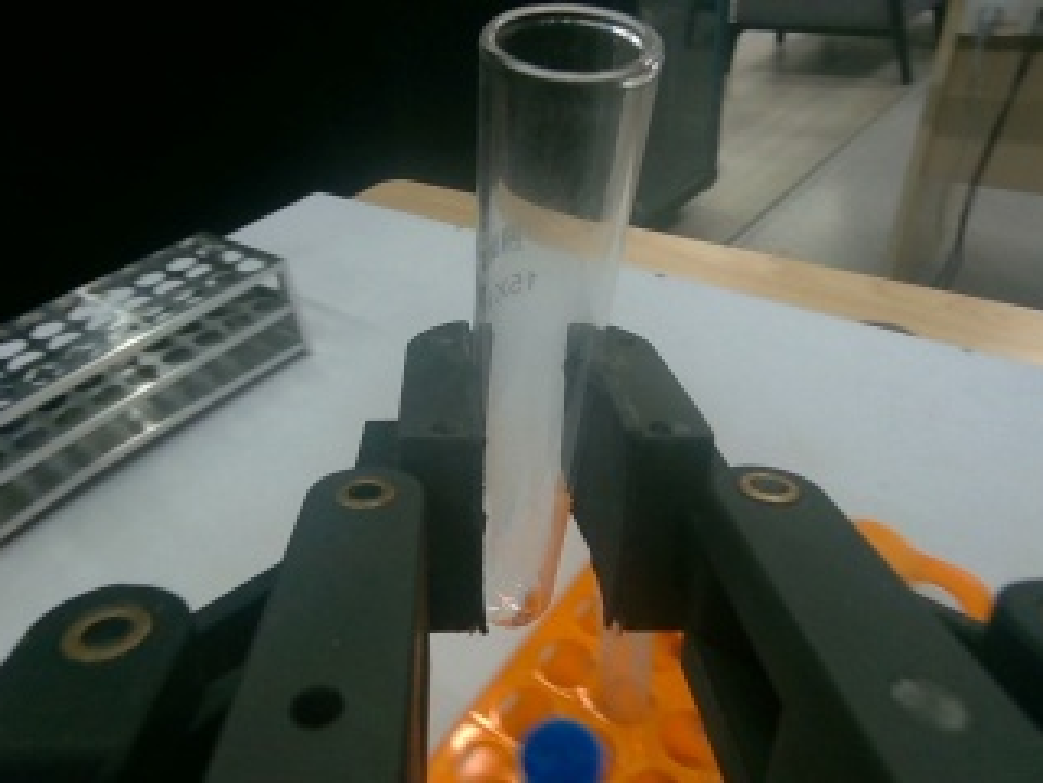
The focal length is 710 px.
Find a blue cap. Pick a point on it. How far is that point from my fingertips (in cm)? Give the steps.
Where the fingertips would meet: pixel (527, 432), depth ≈ 11.2 cm
Blue cap: pixel (562, 752), depth ≈ 13.4 cm
Ahead = object depth − fingertip depth = 13.4 − 11.2 = 2.2 cm
Right of the fingertips ≈ 0.8 cm
Down from the fingertips ≈ 6.2 cm
Total distance = √(ahead² + right² + down²) = √(2.2² + 0.8² + 6.2²) = 6.6 cm
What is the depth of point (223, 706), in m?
0.06
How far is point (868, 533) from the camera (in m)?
0.27
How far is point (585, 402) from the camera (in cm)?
8.9
